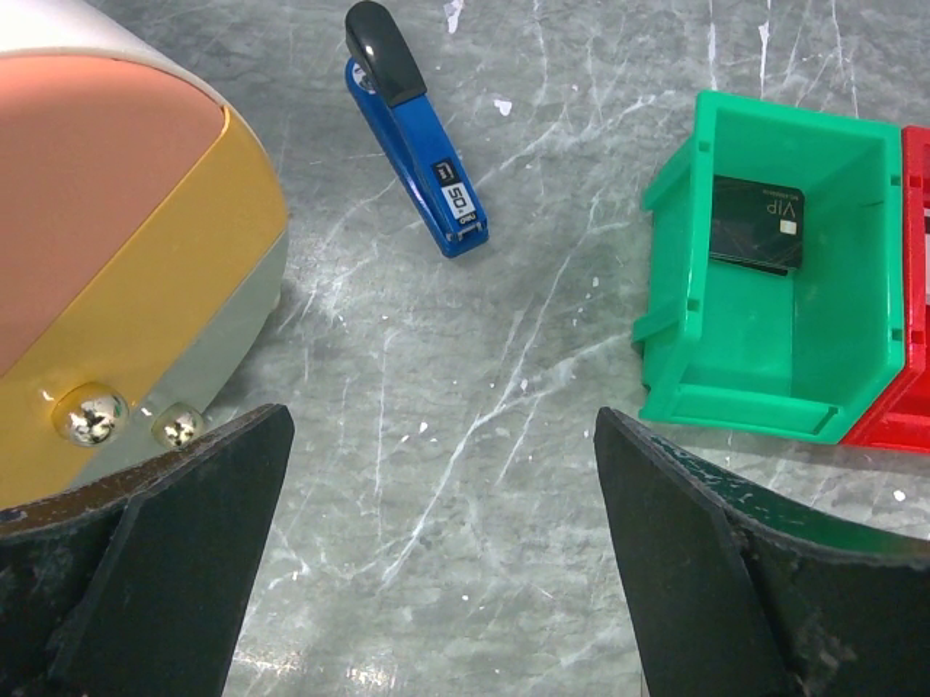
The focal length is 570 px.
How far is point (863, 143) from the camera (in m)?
0.322
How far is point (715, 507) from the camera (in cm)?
8.9
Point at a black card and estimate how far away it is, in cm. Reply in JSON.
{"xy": [757, 218], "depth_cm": 37.3}
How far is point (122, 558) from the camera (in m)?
0.079
